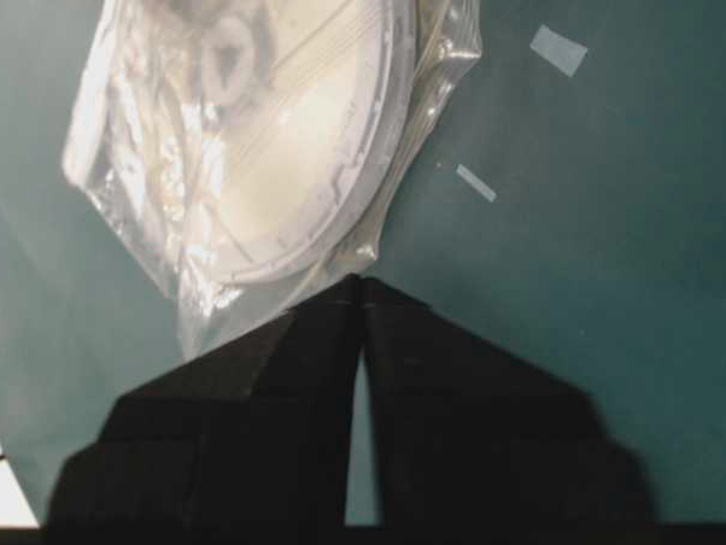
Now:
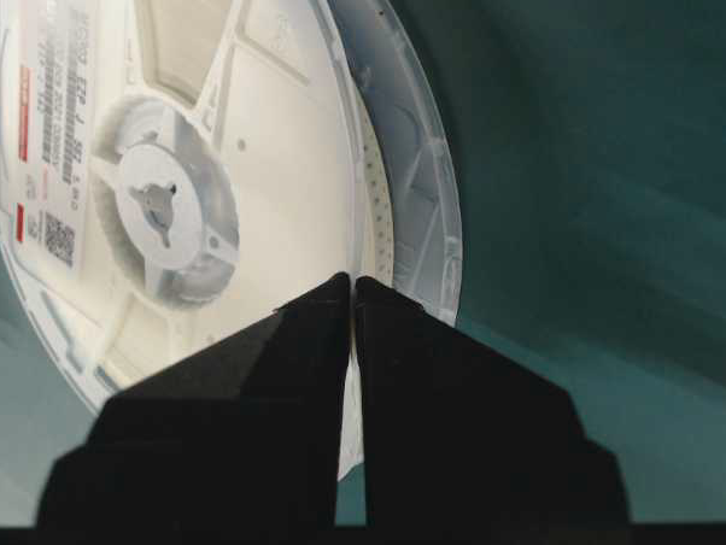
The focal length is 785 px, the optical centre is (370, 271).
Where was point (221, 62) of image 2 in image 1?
out of view
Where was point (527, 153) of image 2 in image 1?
out of view
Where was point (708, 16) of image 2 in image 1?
out of view
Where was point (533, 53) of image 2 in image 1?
out of view
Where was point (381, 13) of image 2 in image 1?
out of view
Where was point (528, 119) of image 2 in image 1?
out of view
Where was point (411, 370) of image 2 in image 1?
on the gripper
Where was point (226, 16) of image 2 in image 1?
out of view
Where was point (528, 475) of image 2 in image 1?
on the gripper
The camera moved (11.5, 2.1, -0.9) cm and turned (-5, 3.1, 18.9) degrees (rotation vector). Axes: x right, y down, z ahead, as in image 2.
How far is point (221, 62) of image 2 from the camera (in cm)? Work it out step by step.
In image 1: out of view, so can't triangulate
Estimated depth ≈ 17.5 cm
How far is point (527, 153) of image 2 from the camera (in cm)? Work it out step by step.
In image 1: out of view, so can't triangulate
Estimated depth ≈ 15.3 cm
